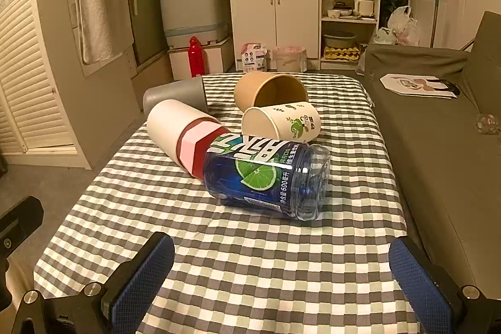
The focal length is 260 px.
Q: Roughly how long would you say the blue lime-label bottle is? A rough figure will do.
A: 0.11 m.
Q: gripper aperture needed for the blue lime-label bottle? A rough figure will do.
A: Close to 0.06 m.
Q: From this vantage point, how far off is the brown cup located at x=258, y=88? A rough figure will do.
A: 0.31 m from the camera.
Q: i need the depth for the blue lime-label bottle
A rough figure will do.
A: Roughly 0.21 m from the viewpoint.
